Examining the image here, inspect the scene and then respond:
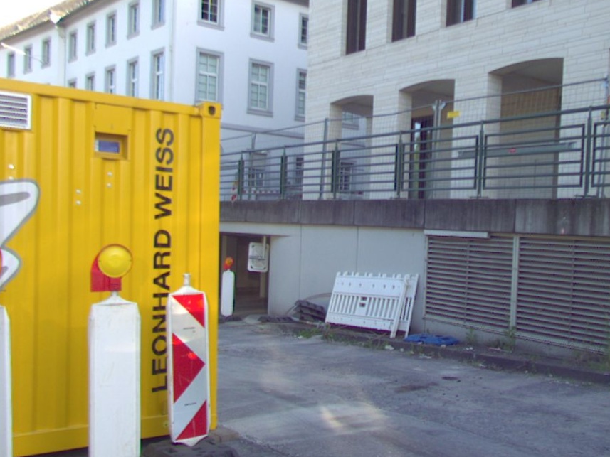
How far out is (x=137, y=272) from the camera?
15.2 feet

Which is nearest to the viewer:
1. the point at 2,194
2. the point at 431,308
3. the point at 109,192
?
the point at 2,194

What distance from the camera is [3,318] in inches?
166

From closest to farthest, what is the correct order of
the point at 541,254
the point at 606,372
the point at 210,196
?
1. the point at 210,196
2. the point at 606,372
3. the point at 541,254

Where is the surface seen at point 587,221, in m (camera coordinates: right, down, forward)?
(3.73, -0.09, 9.13)

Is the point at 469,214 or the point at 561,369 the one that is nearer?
the point at 561,369

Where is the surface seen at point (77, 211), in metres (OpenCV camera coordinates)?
(-1.62, -0.12, 5.21)

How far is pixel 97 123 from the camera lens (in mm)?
5227

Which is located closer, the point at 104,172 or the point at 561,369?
the point at 104,172

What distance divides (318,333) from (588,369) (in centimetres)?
585

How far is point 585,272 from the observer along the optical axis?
9278 millimetres

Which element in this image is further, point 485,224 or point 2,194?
point 485,224

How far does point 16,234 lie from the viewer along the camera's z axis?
4966 mm

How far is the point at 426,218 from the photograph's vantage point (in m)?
11.9

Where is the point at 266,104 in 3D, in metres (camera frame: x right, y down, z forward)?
(-1.97, -6.36, 38.07)

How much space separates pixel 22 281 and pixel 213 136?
69.7 inches

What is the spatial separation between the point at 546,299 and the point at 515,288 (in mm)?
530

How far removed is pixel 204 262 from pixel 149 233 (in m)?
0.47

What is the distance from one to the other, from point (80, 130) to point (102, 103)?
0.82ft

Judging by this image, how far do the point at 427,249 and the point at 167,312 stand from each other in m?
7.15

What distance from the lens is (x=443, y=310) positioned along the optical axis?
38.3 ft

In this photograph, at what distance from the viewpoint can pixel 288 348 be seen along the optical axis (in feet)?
40.0

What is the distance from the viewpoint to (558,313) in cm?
964
